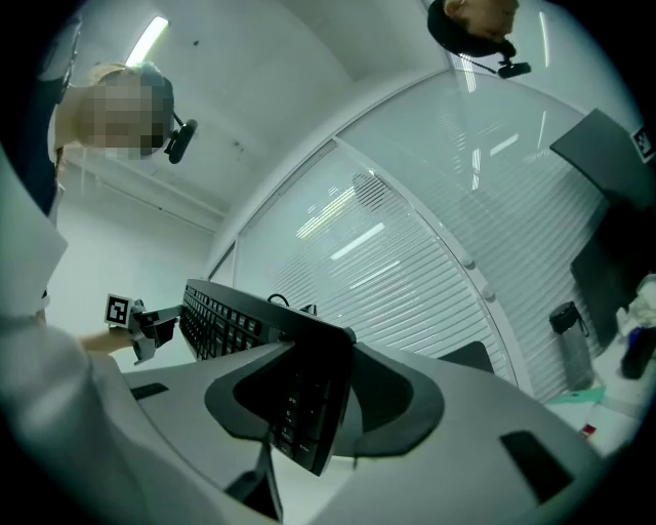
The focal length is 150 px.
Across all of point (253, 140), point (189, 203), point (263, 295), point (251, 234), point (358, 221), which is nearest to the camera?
point (358, 221)

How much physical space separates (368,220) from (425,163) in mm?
334

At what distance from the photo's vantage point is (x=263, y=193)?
1.341 m

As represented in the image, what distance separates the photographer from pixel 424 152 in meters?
0.495

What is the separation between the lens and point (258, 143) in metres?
1.762

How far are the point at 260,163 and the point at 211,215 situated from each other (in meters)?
1.210

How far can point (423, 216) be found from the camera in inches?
17.14

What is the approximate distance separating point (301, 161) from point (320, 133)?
13.45 inches

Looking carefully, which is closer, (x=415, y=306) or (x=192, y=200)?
(x=415, y=306)

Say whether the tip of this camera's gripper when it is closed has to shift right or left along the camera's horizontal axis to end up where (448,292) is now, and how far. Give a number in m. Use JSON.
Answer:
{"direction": "right", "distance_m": 0.334}

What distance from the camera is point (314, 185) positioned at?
95.4cm

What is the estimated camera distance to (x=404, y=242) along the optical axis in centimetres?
46.7

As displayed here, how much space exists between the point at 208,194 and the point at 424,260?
294.8 cm

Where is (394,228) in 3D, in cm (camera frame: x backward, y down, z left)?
(-50.5, -13.1, -24.1)

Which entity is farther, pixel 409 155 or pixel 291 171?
pixel 291 171

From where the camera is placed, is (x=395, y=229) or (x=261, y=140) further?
(x=261, y=140)

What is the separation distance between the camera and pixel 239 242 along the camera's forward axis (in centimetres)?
140.2

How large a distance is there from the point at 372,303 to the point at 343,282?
5.29 inches

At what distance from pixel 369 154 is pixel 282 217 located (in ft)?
2.242

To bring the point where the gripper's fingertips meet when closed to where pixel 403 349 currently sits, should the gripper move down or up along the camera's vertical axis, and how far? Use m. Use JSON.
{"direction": "down", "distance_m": 0.174}

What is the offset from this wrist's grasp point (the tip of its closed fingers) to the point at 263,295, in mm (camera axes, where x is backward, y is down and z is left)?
(-742, 119, 340)

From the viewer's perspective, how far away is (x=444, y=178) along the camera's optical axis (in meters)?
0.421

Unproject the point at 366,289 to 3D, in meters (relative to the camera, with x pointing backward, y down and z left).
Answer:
(-0.498, 0.079, -0.137)

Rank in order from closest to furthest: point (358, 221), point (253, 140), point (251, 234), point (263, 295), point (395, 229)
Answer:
point (395, 229) < point (358, 221) < point (263, 295) < point (251, 234) < point (253, 140)

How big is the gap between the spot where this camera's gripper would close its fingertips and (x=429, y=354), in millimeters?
390

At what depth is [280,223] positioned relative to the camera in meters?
1.037

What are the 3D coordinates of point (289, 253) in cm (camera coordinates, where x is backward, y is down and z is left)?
(-83.5, -6.6, 19.2)
